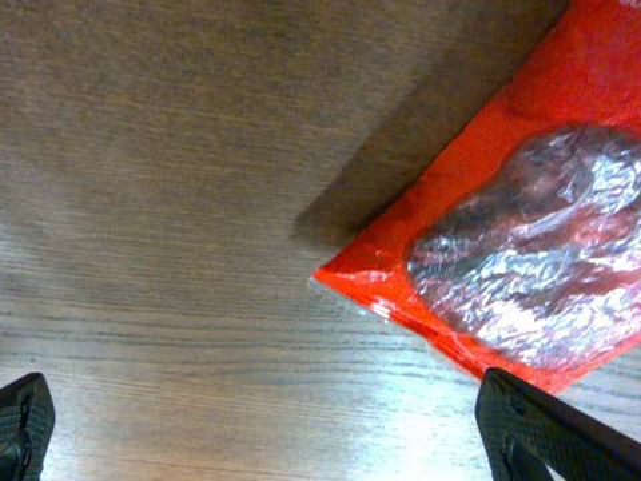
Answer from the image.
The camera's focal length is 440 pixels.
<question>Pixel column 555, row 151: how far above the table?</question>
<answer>1.9 cm</answer>
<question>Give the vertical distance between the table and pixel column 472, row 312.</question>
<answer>2.5 cm</answer>
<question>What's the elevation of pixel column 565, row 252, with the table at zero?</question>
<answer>2.7 cm</answer>
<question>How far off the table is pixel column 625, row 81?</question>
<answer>1.7 cm</answer>
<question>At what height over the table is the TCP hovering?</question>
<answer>8.1 cm</answer>
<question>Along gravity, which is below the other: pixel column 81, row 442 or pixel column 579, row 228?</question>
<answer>pixel column 81, row 442</answer>
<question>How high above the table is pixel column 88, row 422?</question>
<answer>0.0 cm</answer>
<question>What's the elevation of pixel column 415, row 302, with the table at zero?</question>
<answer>2.0 cm</answer>
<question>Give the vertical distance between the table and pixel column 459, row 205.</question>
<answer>1.5 cm</answer>
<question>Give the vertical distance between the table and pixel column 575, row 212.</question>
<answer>2.6 cm</answer>
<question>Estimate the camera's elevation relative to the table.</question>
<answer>15.4 cm</answer>
